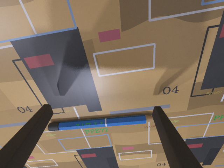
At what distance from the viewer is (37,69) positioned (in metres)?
0.107

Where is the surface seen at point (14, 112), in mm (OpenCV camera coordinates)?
(-113, 34, 136)

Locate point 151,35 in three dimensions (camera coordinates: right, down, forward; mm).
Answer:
(31, -38, 92)

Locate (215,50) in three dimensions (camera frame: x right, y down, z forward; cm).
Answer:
(8.7, -2.8, 9.8)

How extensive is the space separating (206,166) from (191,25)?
25.5 centimetres

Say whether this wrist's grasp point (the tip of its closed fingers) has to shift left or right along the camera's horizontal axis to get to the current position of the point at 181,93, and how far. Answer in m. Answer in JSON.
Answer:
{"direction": "right", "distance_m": 0.082}

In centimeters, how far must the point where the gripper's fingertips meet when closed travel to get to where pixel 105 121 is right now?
3.0

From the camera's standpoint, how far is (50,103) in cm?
12.9

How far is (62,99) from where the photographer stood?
126mm

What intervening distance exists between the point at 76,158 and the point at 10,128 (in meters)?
0.107

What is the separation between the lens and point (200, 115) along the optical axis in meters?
0.140

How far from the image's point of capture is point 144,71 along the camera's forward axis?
0.108 metres

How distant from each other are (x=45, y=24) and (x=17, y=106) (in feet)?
0.327

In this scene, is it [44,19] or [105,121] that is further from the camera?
[105,121]

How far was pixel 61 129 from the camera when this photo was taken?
0.138 meters

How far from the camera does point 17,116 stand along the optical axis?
0.139 metres

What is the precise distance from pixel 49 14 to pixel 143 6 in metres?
0.067

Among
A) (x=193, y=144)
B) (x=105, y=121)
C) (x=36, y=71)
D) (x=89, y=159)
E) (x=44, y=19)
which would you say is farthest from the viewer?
(x=89, y=159)

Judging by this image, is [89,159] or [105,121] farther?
[89,159]

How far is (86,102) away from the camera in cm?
12.8

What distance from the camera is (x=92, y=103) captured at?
129 millimetres

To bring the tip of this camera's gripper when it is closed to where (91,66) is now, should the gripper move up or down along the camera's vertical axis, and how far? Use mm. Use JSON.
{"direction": "up", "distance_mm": 40}

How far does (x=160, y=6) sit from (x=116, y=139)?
0.159 m

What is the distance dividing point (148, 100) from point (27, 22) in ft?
0.419

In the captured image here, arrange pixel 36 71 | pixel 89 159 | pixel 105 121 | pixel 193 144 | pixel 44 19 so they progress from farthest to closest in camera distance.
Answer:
pixel 89 159
pixel 193 144
pixel 105 121
pixel 36 71
pixel 44 19

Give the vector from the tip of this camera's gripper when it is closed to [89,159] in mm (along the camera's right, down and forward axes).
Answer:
(-27, 101, 84)
